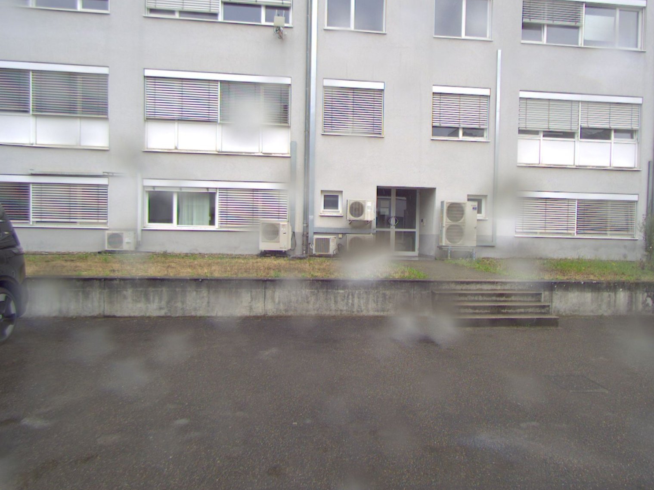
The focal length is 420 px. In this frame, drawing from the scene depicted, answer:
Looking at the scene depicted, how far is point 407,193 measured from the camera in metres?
16.5

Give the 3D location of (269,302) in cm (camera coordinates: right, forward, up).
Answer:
(-102, 752, -98)

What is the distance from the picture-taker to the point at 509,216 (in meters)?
13.6

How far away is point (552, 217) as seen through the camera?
13826 millimetres

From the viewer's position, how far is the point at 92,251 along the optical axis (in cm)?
1137

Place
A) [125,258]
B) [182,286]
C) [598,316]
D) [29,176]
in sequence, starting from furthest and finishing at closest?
[29,176] > [125,258] > [598,316] > [182,286]

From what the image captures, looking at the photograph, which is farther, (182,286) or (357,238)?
(357,238)

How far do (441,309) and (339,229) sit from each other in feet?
20.1

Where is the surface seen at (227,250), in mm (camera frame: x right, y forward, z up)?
(-2950, 12652, -160)

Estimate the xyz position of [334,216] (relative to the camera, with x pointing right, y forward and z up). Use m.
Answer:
(0.24, 13.06, 0.84)

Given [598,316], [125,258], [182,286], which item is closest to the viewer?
[182,286]

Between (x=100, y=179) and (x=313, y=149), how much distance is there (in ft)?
20.5

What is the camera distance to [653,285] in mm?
8204

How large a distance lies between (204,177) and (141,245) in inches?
104

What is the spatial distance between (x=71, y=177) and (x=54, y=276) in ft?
20.8

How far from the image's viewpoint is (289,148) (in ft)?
41.9

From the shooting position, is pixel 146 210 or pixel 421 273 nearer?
pixel 421 273

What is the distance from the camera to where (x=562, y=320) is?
771 cm

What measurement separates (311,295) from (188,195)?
23.4 feet

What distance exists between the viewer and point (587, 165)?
13.8 m

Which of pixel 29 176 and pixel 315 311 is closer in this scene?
pixel 315 311

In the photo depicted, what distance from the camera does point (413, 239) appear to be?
49.2 ft

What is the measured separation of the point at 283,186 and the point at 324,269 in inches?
204
